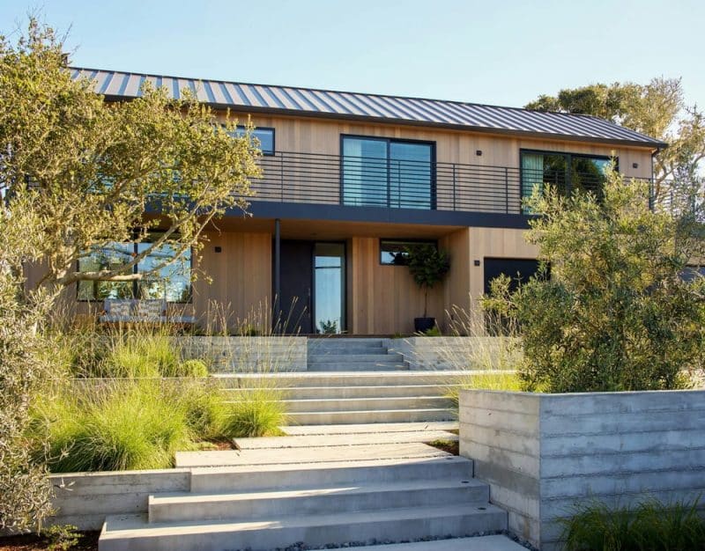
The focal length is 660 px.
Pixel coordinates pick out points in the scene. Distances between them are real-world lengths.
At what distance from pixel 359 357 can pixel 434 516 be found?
6420 mm

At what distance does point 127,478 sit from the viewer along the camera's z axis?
4.97 m

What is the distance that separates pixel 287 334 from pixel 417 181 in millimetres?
4447

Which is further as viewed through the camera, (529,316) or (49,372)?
(529,316)

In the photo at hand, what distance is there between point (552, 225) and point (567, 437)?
2014 millimetres

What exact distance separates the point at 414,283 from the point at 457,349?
4073 mm

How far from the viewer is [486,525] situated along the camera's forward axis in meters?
4.96

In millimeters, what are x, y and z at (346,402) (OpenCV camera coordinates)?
(-68, 1511, 7891)

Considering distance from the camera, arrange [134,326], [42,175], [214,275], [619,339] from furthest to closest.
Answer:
[214,275], [134,326], [42,175], [619,339]

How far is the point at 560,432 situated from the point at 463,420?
128 cm

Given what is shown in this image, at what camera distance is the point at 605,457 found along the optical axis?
188 inches

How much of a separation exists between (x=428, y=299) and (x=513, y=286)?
6.57 ft

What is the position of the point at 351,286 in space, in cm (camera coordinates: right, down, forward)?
(-3, 25, 1513)

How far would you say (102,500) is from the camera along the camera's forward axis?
16.2ft

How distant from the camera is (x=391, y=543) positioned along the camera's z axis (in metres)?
4.72

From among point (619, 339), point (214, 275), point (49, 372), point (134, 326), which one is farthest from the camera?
point (214, 275)

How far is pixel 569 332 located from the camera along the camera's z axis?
220 inches

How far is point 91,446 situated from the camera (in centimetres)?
519

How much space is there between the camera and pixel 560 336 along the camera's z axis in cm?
560

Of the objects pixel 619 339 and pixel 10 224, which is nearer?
pixel 10 224

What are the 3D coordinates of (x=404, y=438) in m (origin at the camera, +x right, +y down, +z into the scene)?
(0.53, 1.64, 6.67)

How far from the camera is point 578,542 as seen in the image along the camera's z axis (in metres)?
4.43
